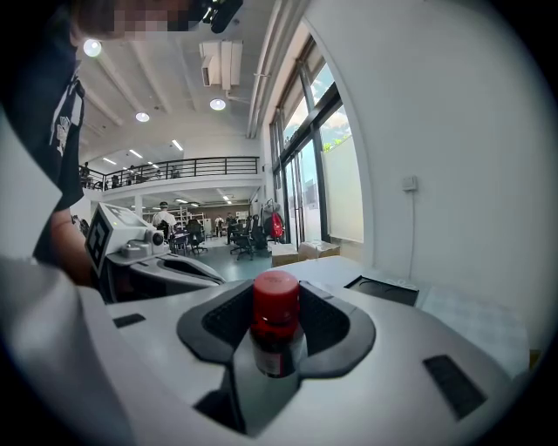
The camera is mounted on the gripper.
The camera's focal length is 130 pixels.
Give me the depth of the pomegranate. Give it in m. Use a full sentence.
I can't answer that: there isn't a pomegranate in the photo.
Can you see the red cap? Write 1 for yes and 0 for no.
1
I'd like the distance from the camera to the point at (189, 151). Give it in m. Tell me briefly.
The depth at the point at (189, 151) is 4.29m.
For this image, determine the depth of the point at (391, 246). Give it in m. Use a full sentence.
From where the picture was taken, the point at (391, 246) is about 0.70m away.
